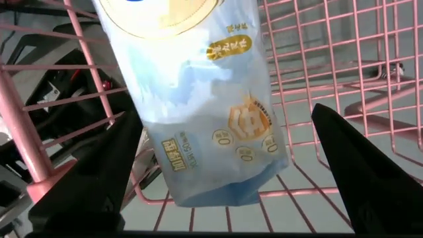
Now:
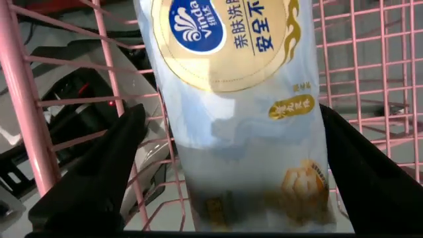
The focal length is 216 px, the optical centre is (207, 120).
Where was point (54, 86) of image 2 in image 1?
[47, 74]
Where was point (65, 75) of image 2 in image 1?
[55, 61]
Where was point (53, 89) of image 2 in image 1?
[45, 77]
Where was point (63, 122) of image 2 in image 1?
[59, 112]
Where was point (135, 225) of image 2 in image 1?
[143, 202]
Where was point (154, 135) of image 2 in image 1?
hidden
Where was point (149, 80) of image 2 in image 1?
hidden
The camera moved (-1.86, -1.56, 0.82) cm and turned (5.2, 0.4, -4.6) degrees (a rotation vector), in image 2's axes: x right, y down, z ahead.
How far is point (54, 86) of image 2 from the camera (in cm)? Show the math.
In image 1: (47, 74)
Lens distortion: small
Corrected for the turn = (47, 74) rotated by (-5.2, -0.4, 4.6) degrees = (51, 81)
Disparity in y = 81 - 86 = -5 px, too small to triangulate
Depth ~ 65.6 cm
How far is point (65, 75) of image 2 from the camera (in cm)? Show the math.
In image 1: (55, 61)
Lens distortion: small
Corrected for the turn = (55, 61) rotated by (-5.2, -0.4, 4.6) degrees = (61, 70)
Disparity in y = 70 - 75 = -5 px, too small to triangulate
Depth ~ 63.0 cm
